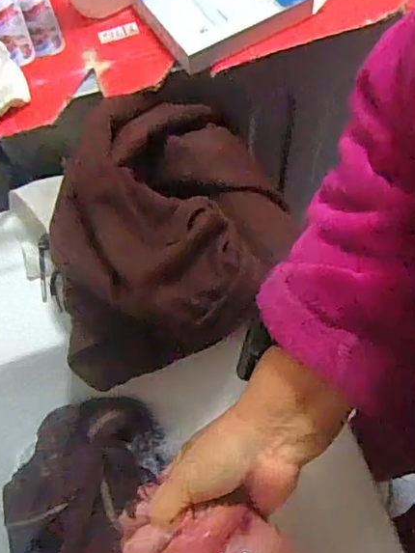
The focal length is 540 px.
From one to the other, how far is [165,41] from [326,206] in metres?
0.363

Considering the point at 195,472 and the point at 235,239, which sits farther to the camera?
the point at 235,239

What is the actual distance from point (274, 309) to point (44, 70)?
41.8 centimetres

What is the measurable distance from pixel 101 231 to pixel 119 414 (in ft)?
0.720

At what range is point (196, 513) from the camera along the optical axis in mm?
344

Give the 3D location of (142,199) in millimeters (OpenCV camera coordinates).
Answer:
(-62, -69, 529)

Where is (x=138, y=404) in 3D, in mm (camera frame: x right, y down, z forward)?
(-79, 149, 603)

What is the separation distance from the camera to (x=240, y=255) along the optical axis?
1.661ft

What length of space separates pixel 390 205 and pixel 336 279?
47 millimetres

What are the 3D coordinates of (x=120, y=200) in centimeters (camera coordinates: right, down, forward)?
(-8.1, -6.6, 51.5)

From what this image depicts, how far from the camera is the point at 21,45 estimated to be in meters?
0.625

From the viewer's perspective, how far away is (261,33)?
601mm

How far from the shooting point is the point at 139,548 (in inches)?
13.28

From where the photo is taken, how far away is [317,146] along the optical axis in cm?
74.4

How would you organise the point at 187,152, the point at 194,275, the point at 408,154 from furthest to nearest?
the point at 187,152 > the point at 194,275 > the point at 408,154

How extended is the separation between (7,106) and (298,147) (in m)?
0.358

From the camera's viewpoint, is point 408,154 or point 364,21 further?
point 364,21

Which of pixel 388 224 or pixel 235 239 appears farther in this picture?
pixel 235 239

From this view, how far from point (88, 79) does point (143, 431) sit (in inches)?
14.90

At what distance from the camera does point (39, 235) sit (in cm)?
60.3

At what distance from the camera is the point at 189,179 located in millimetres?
568

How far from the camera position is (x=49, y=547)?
18.66 inches

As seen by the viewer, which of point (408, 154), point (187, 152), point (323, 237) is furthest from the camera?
point (187, 152)
